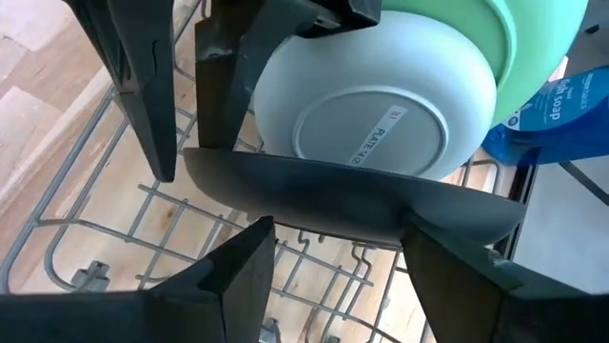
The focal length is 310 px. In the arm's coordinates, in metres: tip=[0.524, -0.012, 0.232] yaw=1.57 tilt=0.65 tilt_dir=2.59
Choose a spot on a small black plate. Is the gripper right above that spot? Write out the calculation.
Small black plate: at (362, 194)
Where the gripper would land: (333, 225)
Gap right in the image ~ 0.006 m
Gap up in the image ~ 0.010 m
Image right, in the arm's axes = (cos(yaw), sin(yaw)) = (cos(1.57), sin(1.57)) = (0.001, 1.000)
Image up, in the arm's axes = (-sin(yaw), cos(yaw)) = (-1.000, 0.001)
Move = gap right * image right + gap up * image up = 0.006 * (0.001, 1.000) + 0.010 * (-1.000, 0.001) = (-0.010, 0.006) m
Goal = tip + move = (0.524, -0.012) + (-0.010, 0.006) = (0.514, -0.006) m
Length of the move = sqrt((-0.010)**2 + 0.006**2) = 0.012 m
Lined up (within 0.02 m)? 0.012 < 0.02, so yes
